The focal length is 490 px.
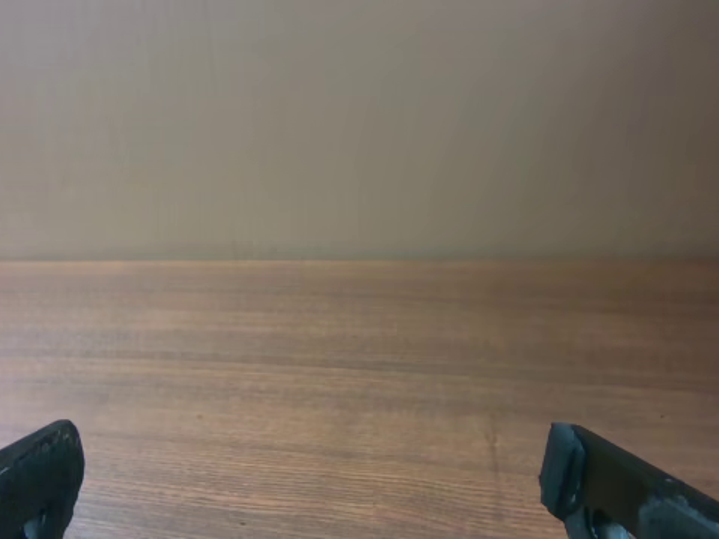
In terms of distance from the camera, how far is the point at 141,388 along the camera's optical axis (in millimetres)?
405

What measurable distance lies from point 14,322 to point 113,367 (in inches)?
7.13

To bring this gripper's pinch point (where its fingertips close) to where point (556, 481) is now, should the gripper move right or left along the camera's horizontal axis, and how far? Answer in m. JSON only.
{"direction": "right", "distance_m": 0.046}

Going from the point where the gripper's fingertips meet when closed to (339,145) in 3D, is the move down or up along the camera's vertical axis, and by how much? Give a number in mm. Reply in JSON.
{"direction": "up", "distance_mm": 182}

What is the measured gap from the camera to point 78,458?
0.295 feet

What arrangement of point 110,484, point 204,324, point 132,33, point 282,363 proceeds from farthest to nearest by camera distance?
point 132,33 → point 204,324 → point 282,363 → point 110,484

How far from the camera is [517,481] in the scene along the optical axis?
0.315 metres

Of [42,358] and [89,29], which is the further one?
[89,29]

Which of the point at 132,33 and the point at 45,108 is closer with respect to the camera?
the point at 132,33

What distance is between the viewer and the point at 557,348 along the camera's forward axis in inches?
17.55

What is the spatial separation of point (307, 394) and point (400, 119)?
334mm

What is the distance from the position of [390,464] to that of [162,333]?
11.03 inches

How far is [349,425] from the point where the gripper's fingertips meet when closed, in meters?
0.280

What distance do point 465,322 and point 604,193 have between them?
248 mm

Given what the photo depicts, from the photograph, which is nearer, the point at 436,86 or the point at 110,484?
the point at 110,484

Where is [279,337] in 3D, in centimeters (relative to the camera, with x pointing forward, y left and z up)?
(47.3, 7.9, -6.7)

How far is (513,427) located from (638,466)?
0.988 ft

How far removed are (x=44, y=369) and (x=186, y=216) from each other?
0.885 ft

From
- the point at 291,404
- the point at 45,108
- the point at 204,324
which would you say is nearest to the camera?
the point at 291,404

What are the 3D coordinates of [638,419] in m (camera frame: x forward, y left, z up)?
(0.363, -0.199, -0.108)

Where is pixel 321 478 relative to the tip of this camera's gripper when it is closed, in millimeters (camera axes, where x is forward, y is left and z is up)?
(224, 18, -103)

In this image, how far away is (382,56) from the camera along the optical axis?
1.753 feet

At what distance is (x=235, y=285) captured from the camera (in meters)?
0.579

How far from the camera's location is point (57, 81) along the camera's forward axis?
1.870ft

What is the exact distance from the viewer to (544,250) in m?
0.620

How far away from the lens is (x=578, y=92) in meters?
0.538

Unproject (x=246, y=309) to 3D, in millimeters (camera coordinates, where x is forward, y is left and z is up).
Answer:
(525, 125, -44)
